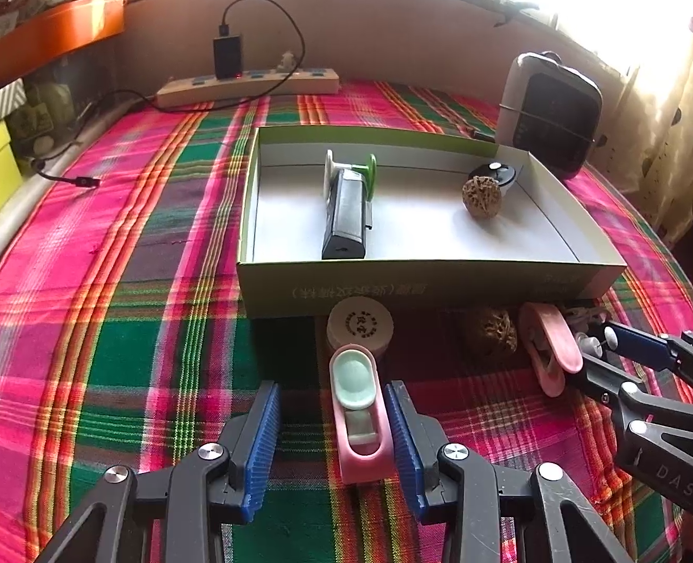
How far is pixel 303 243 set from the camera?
180mm

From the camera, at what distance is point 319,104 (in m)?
0.35

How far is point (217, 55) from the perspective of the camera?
33.9 centimetres

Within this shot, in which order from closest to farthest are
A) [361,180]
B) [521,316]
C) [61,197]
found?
[521,316]
[361,180]
[61,197]

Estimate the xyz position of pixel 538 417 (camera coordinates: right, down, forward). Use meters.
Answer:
(0.093, 0.063, 0.126)

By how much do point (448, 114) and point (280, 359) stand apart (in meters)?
0.42

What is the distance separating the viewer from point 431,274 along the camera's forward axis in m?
0.14

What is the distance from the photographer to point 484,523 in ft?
0.16

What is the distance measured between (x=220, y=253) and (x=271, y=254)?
3.0 centimetres

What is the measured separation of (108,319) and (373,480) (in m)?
0.15

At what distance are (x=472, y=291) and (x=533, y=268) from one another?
0.04 metres

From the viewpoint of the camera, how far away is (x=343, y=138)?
0.23 metres

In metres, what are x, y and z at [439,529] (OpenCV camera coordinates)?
(0.037, 0.092, 0.092)

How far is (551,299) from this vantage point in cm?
17.1

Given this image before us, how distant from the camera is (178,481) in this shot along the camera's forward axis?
0.06 meters

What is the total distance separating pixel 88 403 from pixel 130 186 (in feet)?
0.60

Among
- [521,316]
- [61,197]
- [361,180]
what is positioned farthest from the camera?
[61,197]

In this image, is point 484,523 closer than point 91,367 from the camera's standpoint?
Yes

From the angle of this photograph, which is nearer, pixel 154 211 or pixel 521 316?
pixel 521 316

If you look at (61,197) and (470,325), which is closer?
(470,325)

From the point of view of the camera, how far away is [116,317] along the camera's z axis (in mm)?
136

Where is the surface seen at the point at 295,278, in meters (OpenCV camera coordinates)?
(-0.020, -0.001, 0.126)

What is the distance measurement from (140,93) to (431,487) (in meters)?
0.64
